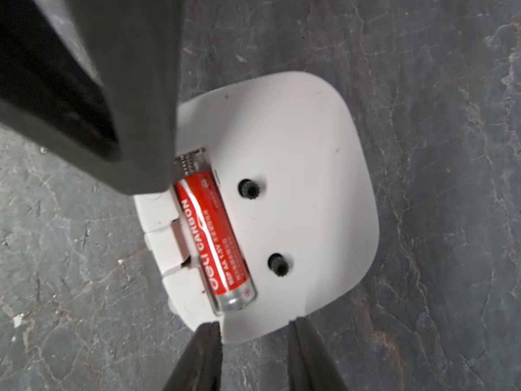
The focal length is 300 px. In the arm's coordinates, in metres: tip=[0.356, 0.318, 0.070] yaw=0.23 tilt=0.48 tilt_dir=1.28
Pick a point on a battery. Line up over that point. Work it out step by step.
Battery: pixel (221, 259)
Where the gripper would land: (241, 307)
Gap right in the picture ~ -0.008 m
Gap up in the picture ~ 0.019 m
Picture right, in the arm's axes = (cos(yaw), sin(yaw)) = (cos(0.23), sin(0.23)) = (0.974, 0.228)
Picture up, in the arm's axes = (-sin(yaw), cos(yaw)) = (-0.228, 0.974)
Move = gap right * picture right + gap up * picture up = -0.008 * (0.974, 0.228) + 0.019 * (-0.228, 0.974) = (-0.012, 0.017) m
Target = tip + move = (0.356, 0.318) + (-0.012, 0.017) = (0.344, 0.335) m
Distance to move = sqrt((-0.012)**2 + 0.017**2) = 0.021 m
Lined up already (within 0.02 m)? 0.021 >= 0.02, so no
